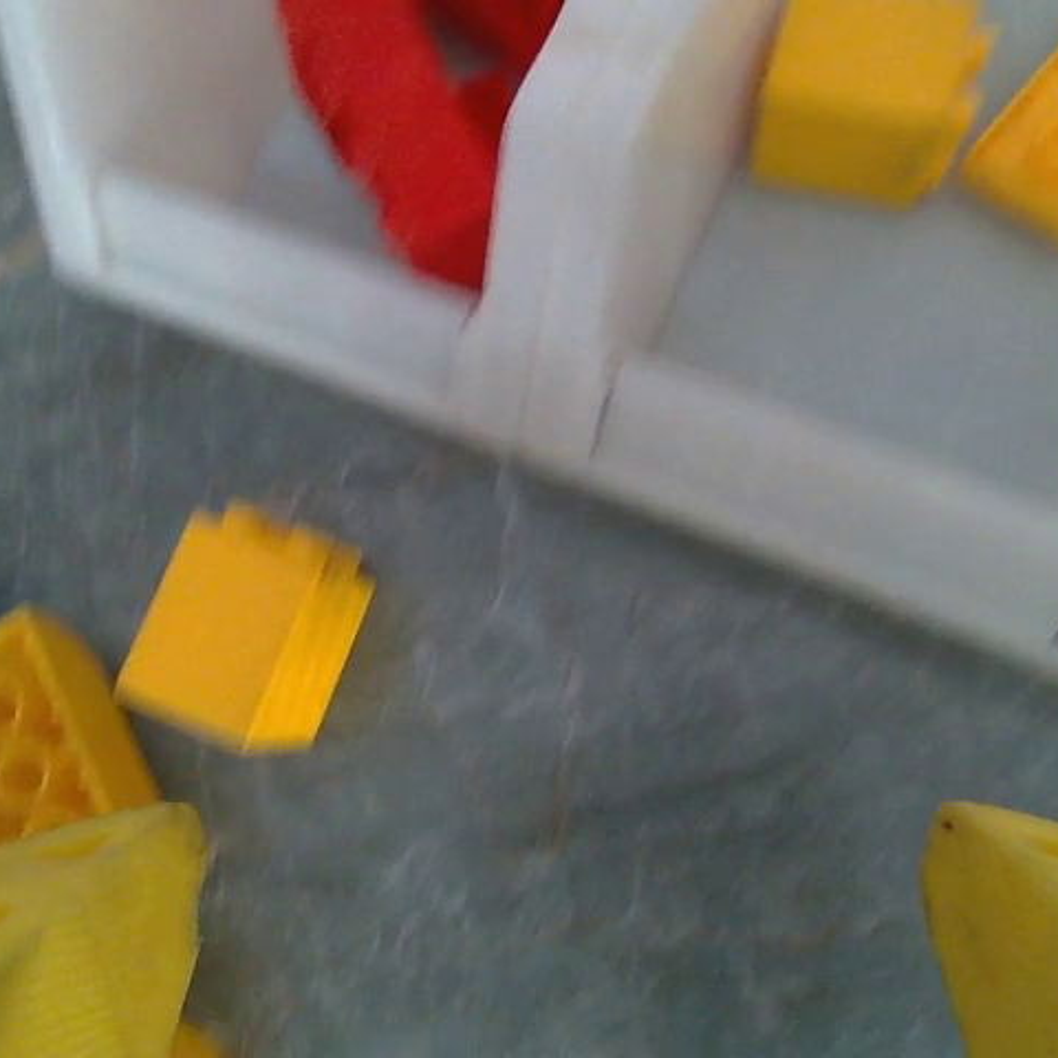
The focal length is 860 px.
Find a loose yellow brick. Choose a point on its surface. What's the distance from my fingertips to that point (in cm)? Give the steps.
Where the fingertips would meet: pixel (565, 845), depth ~ 9.3 cm
Loose yellow brick: pixel (245, 627), depth ~ 17.1 cm
Forward = object depth - fingertip depth = 17.1 - 9.3 = 7.8 cm
Right of the fingertips ~ -6.3 cm
Down from the fingertips ~ -1.4 cm
Total distance = sqrt(forward**2 + right**2 + down**2) = sqrt(7.8**2 + (-6.3)**2 + (-1.4)**2) = 10.1 cm
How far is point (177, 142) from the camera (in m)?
0.204
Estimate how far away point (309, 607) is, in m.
0.173
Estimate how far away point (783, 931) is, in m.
0.175
